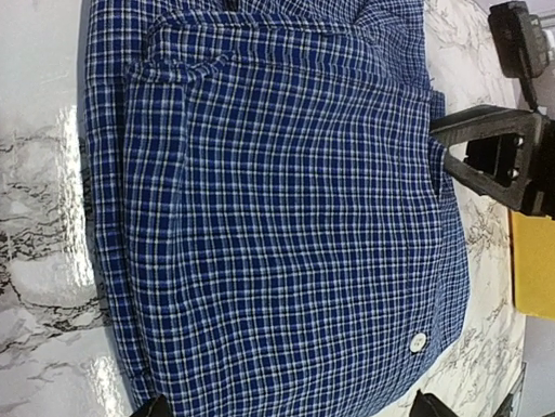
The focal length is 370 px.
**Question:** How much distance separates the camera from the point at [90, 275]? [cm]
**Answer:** About 14.1 centimeters.

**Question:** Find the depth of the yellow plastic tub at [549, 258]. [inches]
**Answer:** Maybe 17.3 inches.

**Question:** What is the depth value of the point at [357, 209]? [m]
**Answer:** That's 0.172 meters.

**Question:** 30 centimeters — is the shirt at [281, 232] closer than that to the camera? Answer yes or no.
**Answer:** Yes.

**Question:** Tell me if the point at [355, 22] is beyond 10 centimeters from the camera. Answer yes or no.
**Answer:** Yes.

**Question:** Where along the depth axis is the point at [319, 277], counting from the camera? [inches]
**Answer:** That's 6.3 inches.

